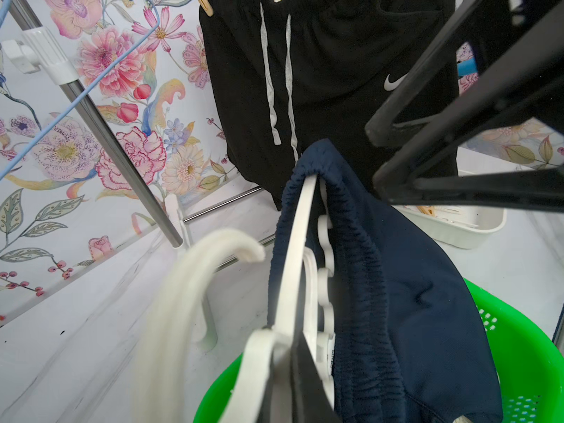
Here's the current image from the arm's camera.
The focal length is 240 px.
- Who's closer to the camera, the white tray at (460, 227) or the spot at pixel (269, 333)?
- The spot at pixel (269, 333).
- How far apart, point to point, are the white tray at (460, 227) and the spot at pixel (111, 312), in cm?
- Roughly 67.5 cm.
- What is the depth value of the spot at pixel (111, 312), in cm?
- Roughly 47.1 cm.
- Given the spot at pixel (257, 370) and the spot at pixel (289, 288), return the one farther from the camera.
- The spot at pixel (289, 288).
- Depth of the spot at pixel (523, 79) from the viewer, in cm?
- Roughly 6.4 cm.
- Does the spot at pixel (478, 24) lie beyond 7 cm of the camera? Answer yes or no.
- Yes.
- quick q: the spot at pixel (55, 250) under 34 cm from the cam? Answer yes or no.
- No.
- Let me check the distance from the spot at pixel (478, 24) to the spot at pixel (257, 370). (Unit: cm)
- Roughly 16.1 cm.
